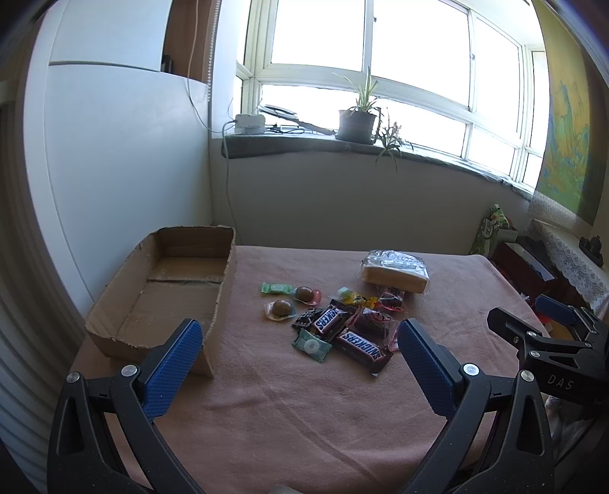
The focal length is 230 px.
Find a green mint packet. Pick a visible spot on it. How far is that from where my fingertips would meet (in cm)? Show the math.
Where the fingertips would meet: pixel (299, 313), depth ≈ 13.1 cm
Green mint packet: pixel (267, 287), depth ≈ 36.5 cm
Ahead = object depth − fingertip depth = 36.5 − 13.1 = 23.4 cm
Right of the fingertips ≈ -5.1 cm
Down from the fingertips ≈ 2.1 cm
Straight-line distance = √(ahead² + right² + down²) = √(23.4² + (-5.1)² + 2.1²) = 24.0 cm
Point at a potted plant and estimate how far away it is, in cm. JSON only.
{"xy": [358, 119], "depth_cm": 69.9}
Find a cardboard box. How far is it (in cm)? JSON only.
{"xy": [178, 273], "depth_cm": 37.1}
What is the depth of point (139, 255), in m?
0.334
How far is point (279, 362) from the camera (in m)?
0.252
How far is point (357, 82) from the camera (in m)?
1.182
